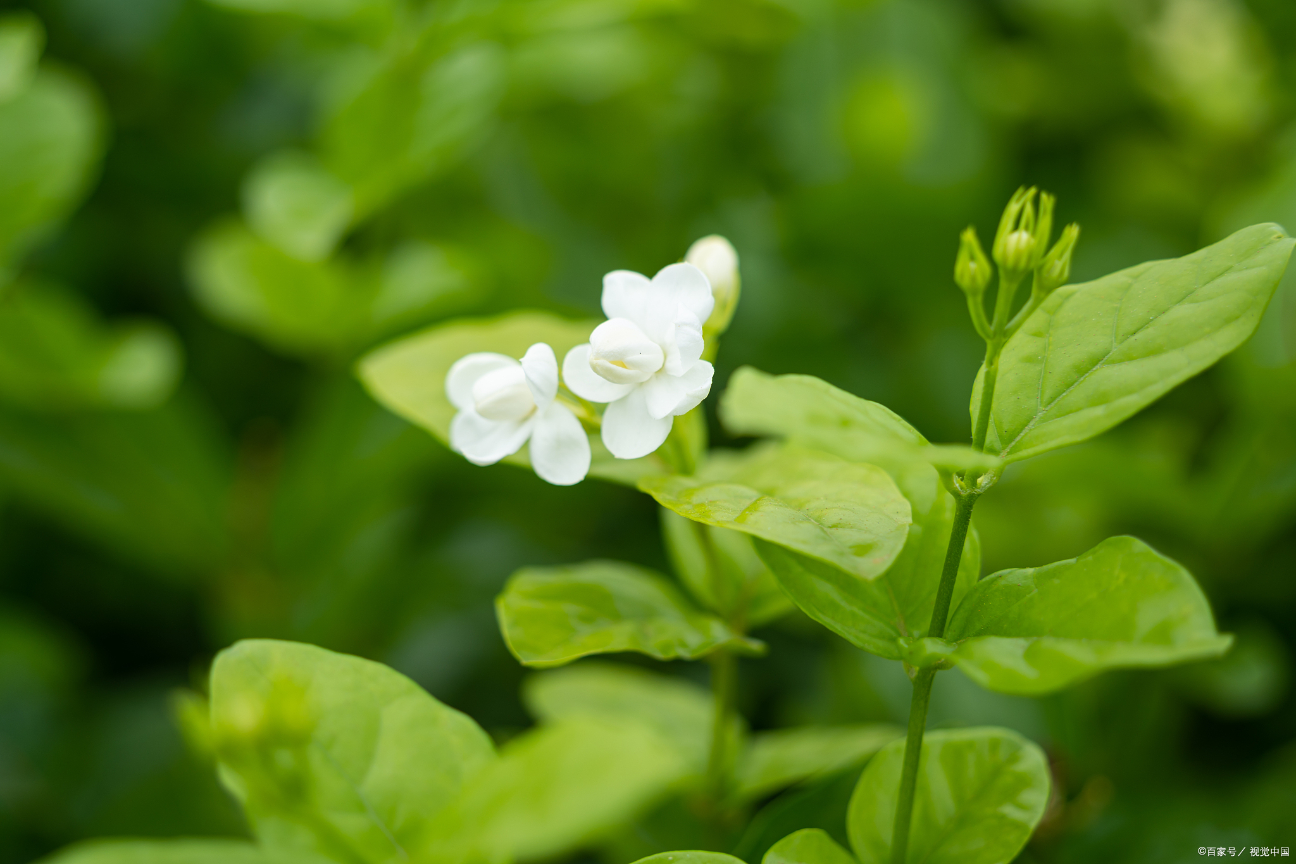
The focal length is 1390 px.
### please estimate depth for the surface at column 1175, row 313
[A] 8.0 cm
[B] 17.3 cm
B

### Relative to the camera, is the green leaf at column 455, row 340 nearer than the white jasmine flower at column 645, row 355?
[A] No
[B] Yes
A

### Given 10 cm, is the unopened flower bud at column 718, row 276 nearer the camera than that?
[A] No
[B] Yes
A

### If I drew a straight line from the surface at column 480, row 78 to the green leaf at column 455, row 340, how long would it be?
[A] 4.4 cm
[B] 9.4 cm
B

